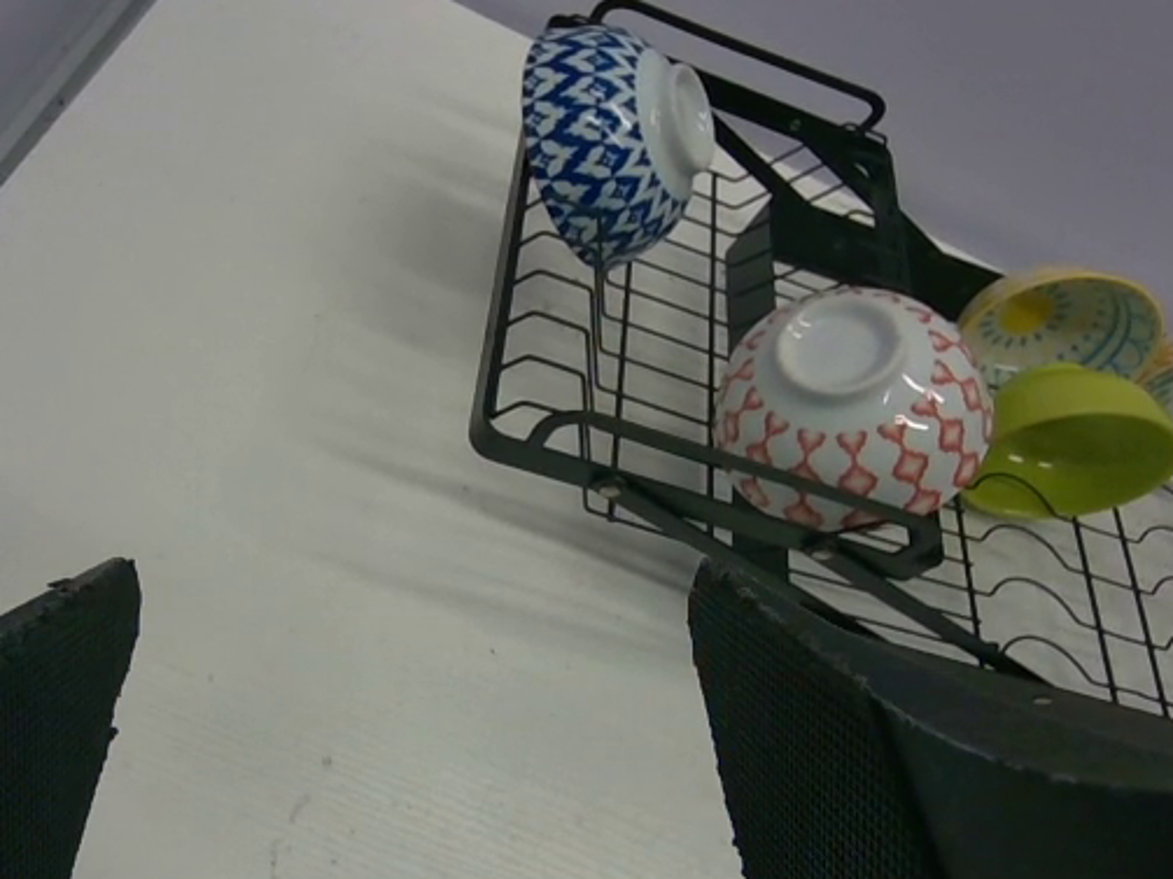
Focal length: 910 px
width of the red-and-white bowl @ (854, 390) in scene = 106mm
distance camera to the blue bowl @ (616, 117) = 387mm
distance from camera to the red-and-white bowl @ (854, 390) = 353mm
